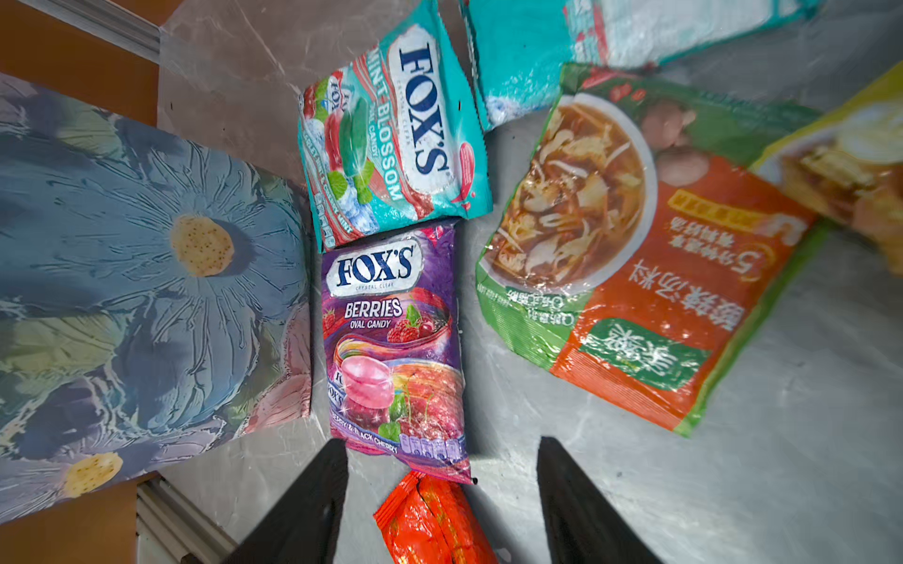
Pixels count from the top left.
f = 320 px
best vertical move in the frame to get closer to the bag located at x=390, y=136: up
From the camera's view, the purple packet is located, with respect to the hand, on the left.
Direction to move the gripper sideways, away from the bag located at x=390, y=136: right.
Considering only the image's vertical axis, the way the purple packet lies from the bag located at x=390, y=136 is down.
